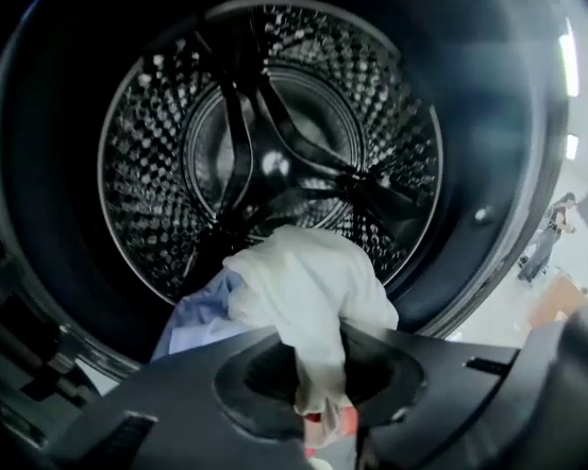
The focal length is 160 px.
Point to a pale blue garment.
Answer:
[199,325]

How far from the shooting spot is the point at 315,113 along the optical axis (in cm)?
35.5

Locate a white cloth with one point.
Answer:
(309, 283)

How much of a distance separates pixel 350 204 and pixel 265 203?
0.247 meters

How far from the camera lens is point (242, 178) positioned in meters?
0.421

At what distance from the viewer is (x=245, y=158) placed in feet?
1.324

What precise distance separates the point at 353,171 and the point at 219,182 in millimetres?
379

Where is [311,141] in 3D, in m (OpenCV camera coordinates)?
(0.041, -0.248, 0.390)

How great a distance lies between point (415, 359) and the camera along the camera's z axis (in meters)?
0.039

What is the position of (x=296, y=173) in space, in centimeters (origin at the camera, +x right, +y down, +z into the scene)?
(0.4, -17.0, 42.9)

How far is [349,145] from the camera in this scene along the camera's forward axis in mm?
392

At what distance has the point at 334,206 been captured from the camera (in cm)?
47.9

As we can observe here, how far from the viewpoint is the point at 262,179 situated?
16.81 inches

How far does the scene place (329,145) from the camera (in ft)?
1.293
